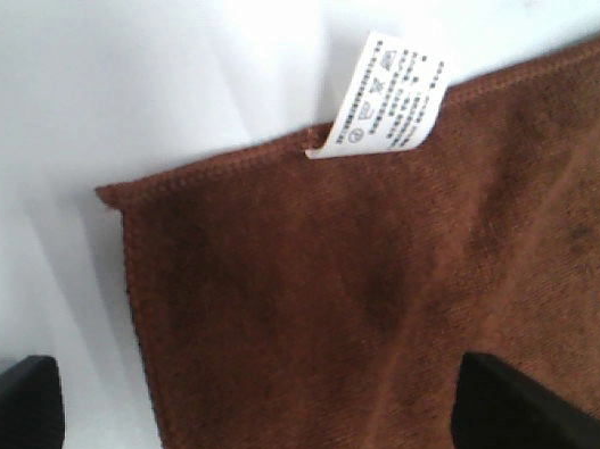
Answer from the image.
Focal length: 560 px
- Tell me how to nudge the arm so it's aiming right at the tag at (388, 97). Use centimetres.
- Just 3.1 cm right and 5.9 cm up.
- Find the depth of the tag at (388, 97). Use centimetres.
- Around 12.9 cm.
